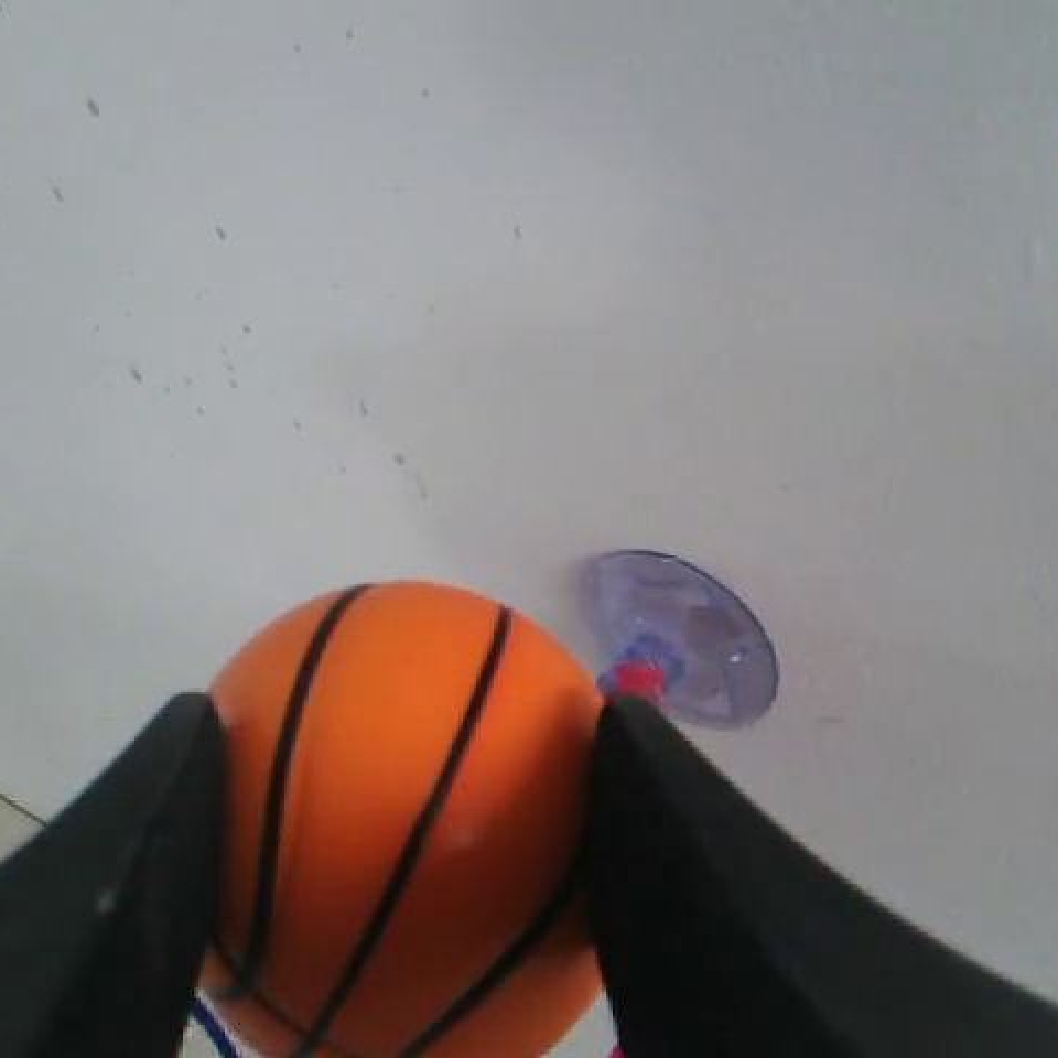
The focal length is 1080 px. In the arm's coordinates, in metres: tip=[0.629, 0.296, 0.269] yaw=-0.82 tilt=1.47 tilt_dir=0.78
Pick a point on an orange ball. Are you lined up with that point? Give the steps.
Orange ball: pixel (395, 805)
Going straight down, the gripper lands at: (408, 773)
Gap right in the picture ~ 0.000 m
Gap up in the picture ~ -0.011 m
Picture right, in the arm's axes = (cos(yaw), sin(yaw)) = (cos(-0.82), sin(-0.82)) = (0.682, -0.731)
Picture up, in the arm's axes = (-sin(yaw), cos(yaw)) = (0.731, 0.682)
Move = gap right * picture right + gap up * picture up = 0.000 * (0.682, -0.731) + (-0.011) * (0.731, 0.682) = (-0.008, -0.008) m
New position = tip + move = (0.629, 0.296) + (-0.008, -0.008) = (0.621, 0.288) m
Length of the move = sqrt((-0.008)**2 + (-0.008)**2) = 0.011 m
Lined up (within 0.02 m)? 0.011 < 0.02, so yes
